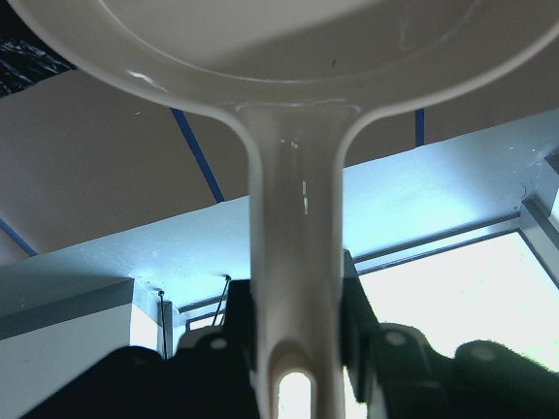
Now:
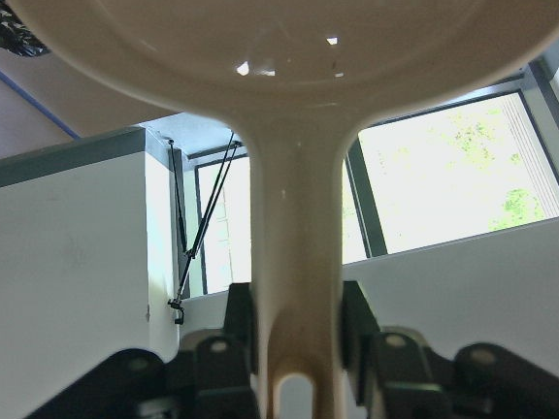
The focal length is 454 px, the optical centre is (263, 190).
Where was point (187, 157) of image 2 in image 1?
[178, 310]
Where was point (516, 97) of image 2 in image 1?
[516, 236]
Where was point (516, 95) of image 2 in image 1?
[516, 234]
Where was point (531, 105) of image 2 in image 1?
[533, 242]
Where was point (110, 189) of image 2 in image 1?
[90, 347]
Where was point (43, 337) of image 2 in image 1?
out of view
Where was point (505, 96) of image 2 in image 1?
[505, 235]
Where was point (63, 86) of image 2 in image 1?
[18, 186]
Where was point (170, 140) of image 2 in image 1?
[160, 291]
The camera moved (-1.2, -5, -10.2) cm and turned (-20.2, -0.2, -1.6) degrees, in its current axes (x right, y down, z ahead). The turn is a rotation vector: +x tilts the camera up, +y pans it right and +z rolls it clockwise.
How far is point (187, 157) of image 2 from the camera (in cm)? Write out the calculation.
Same point in image 1: (178, 310)
Lens distortion: small
Corrected for the turn = (178, 310) rotated by (20.2, 0.2, 1.6) degrees = (181, 145)
Disparity in y = 145 − 157 = -12 px
Pixels from centre = 145 − 190 = -45 px
Depth = (focal length × move down − pixels from centre × move ahead) / disparity = (454 × (-5) − (-45) × (-10.2)) / (-12) = (-2270 − 459) / (-12) = -2729 / (-12) = 227.4 cm
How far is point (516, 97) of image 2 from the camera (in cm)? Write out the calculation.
Same point in image 1: (516, 236)
Lens distortion: small
Corrected for the turn = (516, 236) rotated by (20.2, 0.2, 1.6) degrees = (525, 81)
Disparity in y = 81 − 97 = -16 px
Pixels from centre = 81 − 190 = -109 px
Depth = (focal length × move down − pixels from centre × move ahead) / disparity = (454 × (-5) − (-109) × (-10.2)) / (-16) = (-2270 − 1111.8) / (-16) = -3381.8 / (-16) = 211.4 cm
